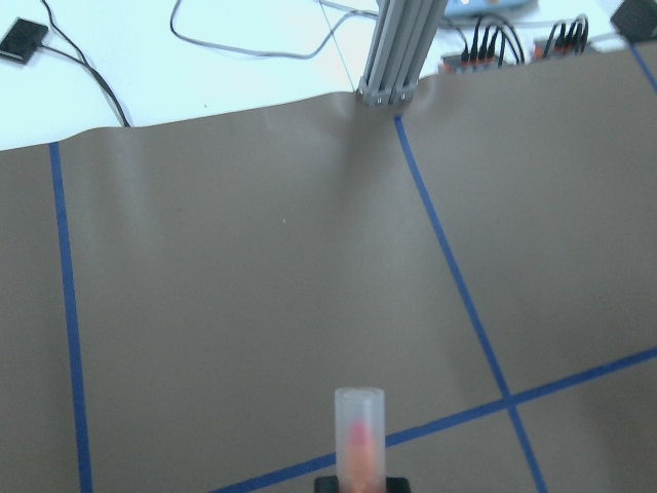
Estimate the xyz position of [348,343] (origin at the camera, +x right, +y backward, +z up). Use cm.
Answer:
(2.1, -50.0, -10.0)

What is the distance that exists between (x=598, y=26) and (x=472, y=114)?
0.490m

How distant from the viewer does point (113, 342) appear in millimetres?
471

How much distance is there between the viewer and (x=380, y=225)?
56.2 centimetres

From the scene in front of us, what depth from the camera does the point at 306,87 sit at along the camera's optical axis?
773mm

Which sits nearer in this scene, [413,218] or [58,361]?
[58,361]

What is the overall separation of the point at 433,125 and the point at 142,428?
1.617 feet

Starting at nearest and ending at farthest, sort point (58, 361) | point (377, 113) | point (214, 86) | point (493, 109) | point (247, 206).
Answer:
point (58, 361)
point (247, 206)
point (377, 113)
point (493, 109)
point (214, 86)

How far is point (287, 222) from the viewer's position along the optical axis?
0.549m

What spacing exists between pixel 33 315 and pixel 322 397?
298 mm

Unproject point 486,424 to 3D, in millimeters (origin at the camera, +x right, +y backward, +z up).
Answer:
(160, -484, -179)

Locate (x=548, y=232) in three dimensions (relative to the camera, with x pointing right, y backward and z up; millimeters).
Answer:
(272, -589, 20)

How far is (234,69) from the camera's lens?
771 millimetres

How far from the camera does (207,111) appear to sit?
0.730m

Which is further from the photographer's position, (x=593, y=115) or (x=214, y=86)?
(x=214, y=86)

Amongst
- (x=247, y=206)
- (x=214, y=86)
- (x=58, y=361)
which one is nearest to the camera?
(x=58, y=361)

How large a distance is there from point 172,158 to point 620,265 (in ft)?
1.828

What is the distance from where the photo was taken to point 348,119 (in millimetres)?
616

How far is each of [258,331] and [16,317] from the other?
236 mm

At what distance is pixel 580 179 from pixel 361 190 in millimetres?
298

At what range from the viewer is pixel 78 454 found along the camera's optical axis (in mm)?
427

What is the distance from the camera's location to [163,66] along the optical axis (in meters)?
0.755

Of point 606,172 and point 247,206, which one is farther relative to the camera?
point 606,172
